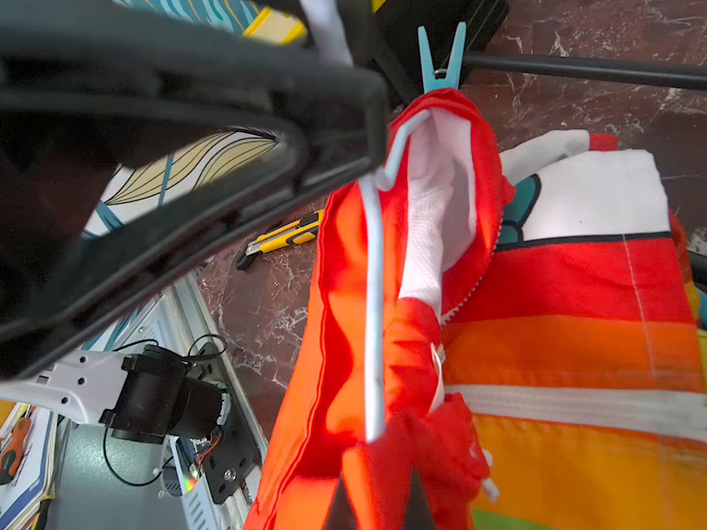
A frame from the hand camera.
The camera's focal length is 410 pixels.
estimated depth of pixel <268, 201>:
0.074 metres.
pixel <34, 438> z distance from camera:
0.794 metres.
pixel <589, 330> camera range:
0.188 metres.
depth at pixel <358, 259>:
0.168 metres.
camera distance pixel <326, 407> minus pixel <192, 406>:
-0.345 metres.
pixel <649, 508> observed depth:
0.160 metres.
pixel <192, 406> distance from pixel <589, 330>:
0.442 metres.
